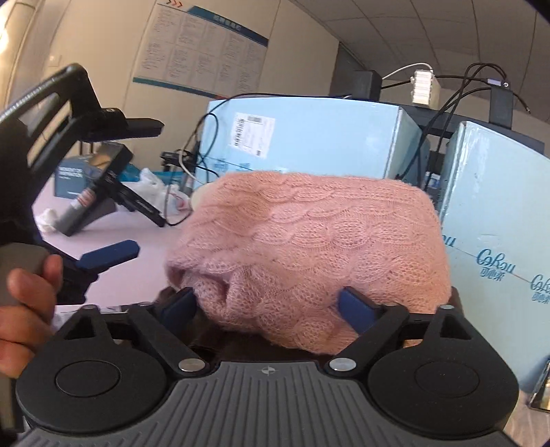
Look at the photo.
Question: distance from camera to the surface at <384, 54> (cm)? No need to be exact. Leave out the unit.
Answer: 263

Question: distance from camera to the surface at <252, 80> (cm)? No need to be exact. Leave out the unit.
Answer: 217

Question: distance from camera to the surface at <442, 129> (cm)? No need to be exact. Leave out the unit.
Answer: 28

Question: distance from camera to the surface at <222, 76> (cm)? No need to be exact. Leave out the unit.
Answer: 195

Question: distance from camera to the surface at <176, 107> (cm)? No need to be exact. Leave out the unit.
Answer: 182

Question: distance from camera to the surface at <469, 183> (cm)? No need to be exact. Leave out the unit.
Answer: 21

